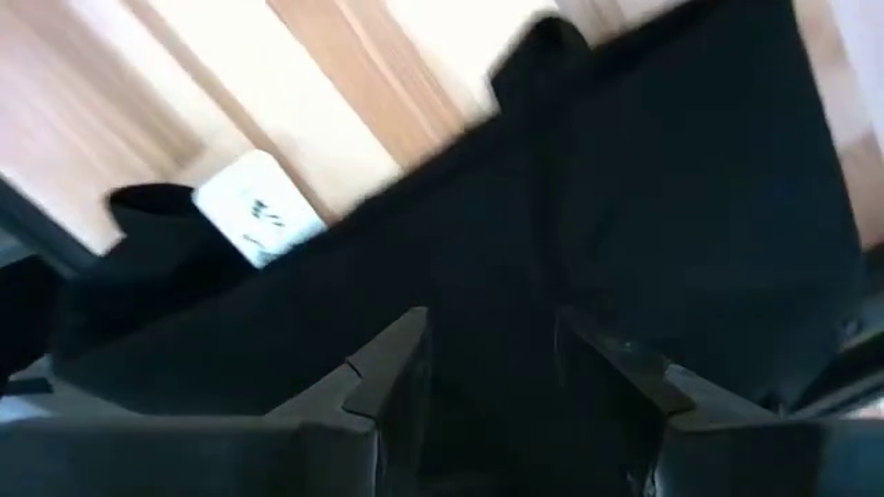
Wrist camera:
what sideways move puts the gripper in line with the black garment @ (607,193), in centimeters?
5.9 cm right

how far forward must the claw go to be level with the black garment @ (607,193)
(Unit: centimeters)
Roughly 9.5 cm

